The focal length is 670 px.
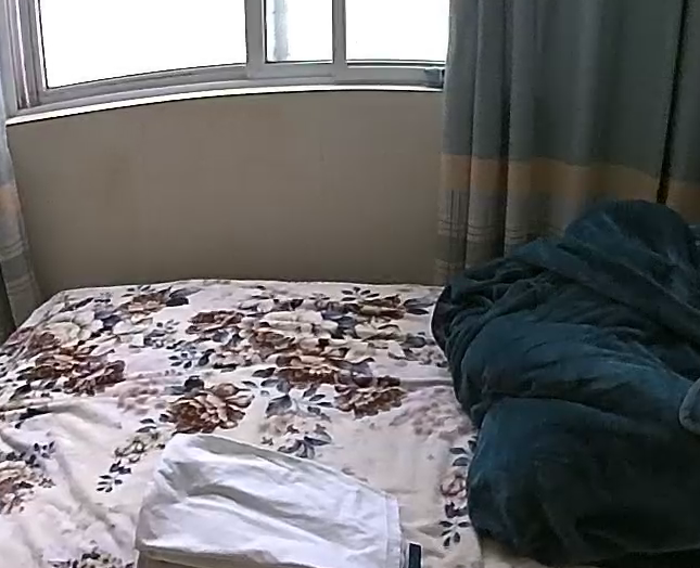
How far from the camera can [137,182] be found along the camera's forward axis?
2350 mm

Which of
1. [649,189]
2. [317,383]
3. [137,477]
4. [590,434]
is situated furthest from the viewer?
[649,189]

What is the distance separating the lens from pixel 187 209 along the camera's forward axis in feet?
7.718

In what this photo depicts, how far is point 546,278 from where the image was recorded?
125.7 cm

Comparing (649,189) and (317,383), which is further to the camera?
(649,189)

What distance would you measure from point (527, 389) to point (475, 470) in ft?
0.512

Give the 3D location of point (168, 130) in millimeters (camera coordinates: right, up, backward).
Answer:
(-620, 553, -2244)

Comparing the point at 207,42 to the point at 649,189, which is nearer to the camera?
the point at 649,189

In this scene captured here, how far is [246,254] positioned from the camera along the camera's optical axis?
7.801 ft

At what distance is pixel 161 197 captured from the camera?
2354mm

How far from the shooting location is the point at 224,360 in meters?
1.484

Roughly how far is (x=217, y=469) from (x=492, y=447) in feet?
1.437

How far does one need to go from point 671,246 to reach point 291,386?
800 millimetres

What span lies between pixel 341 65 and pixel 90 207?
106.2 centimetres

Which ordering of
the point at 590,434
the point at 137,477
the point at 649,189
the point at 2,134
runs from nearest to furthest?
the point at 590,434, the point at 137,477, the point at 649,189, the point at 2,134

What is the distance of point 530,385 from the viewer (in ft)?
3.426

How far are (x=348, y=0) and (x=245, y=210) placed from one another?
0.862 meters

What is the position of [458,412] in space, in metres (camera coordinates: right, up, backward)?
(0.211, -0.246, -1.273)

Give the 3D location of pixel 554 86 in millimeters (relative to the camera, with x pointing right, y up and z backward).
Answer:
(590, 612, -1883)

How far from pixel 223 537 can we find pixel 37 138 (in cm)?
213.3

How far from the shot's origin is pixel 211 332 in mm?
1624

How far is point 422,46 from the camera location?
231.0 centimetres

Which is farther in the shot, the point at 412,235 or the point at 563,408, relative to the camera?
the point at 412,235
